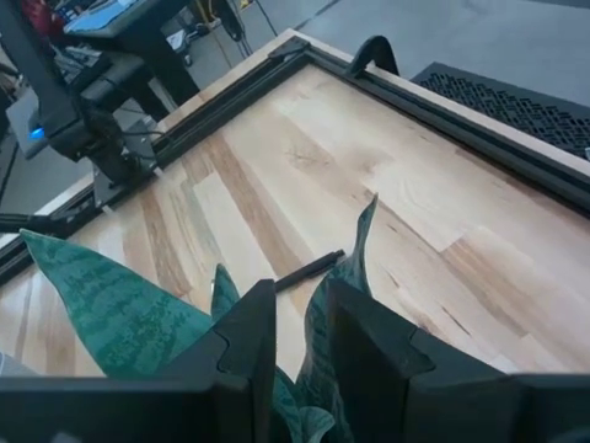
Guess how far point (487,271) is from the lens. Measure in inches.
12.8 inches
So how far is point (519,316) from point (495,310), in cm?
1.5 centimeters
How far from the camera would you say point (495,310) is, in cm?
30.4 centimeters
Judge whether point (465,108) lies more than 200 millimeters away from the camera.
yes
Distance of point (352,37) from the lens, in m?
2.583 meters
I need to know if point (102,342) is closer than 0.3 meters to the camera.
yes
